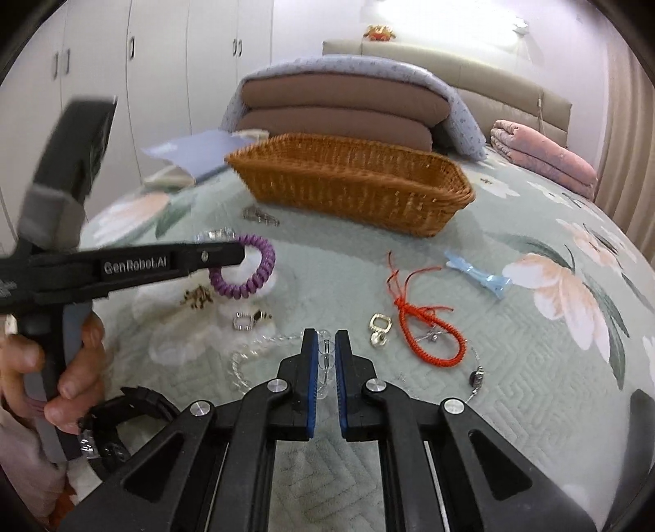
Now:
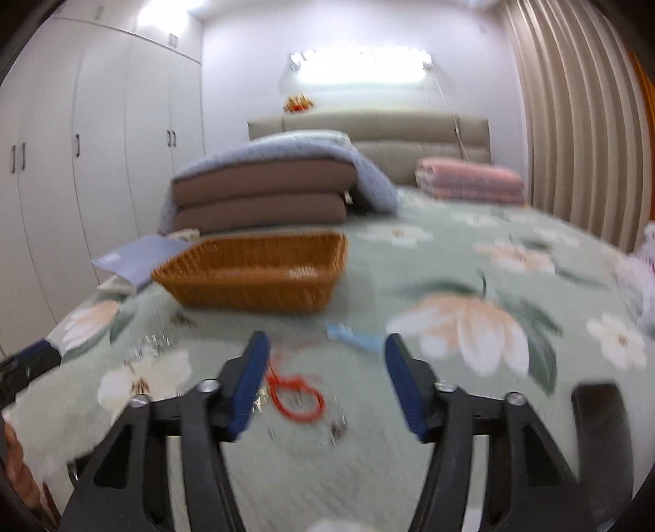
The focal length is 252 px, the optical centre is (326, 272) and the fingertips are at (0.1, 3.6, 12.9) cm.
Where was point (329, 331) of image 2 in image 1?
[449, 260]
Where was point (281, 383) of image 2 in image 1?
[411, 311]
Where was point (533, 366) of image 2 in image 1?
[612, 356]
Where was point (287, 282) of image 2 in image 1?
[416, 188]
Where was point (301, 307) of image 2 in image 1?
[416, 225]
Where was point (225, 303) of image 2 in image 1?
[319, 204]
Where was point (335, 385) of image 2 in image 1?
[467, 325]
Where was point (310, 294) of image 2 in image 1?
[434, 210]
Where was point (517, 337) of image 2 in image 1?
[601, 323]
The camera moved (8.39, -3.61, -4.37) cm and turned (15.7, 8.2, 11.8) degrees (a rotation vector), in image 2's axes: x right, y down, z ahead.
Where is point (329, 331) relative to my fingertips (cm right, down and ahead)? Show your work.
In image 1: (449, 260)
Lens distortion: too large to triangulate
Depth by eye: about 28.3 cm
Right of the camera = (x - centre x) * depth / focal length = (329 - 326) * 28.3 / 252 = 0.3 cm
Down from the camera = (y - centre y) * depth / focal length = (331 - 272) * 28.3 / 252 = 6.6 cm
Offset = (right, down, depth) - fingertips = (0.3, 6.6, 28.3) - (0.1, 3.6, 12.9) = (0.2, 3.0, 15.4) cm
Would closing now pinch that exact spot? no
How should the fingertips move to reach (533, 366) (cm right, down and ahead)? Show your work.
In image 1: (612, 356)
Lens distortion: too large to triangulate
Depth by eye: about 18.1 cm
Right of the camera: about 21.4 cm
Down from the camera: about 9.7 cm
Offset = (right, down, depth) - fingertips = (21.4, 9.7, 18.1) - (0.1, 3.6, 12.9) = (21.3, 6.1, 5.2) cm
Would closing now pinch that exact spot? no
